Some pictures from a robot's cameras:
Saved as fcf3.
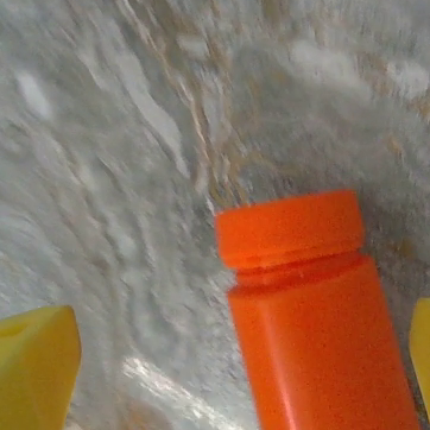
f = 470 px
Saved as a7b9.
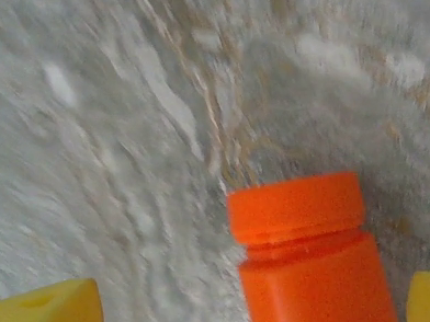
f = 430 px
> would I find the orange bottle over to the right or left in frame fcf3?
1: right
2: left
1: right
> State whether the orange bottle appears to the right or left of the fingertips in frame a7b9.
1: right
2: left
1: right
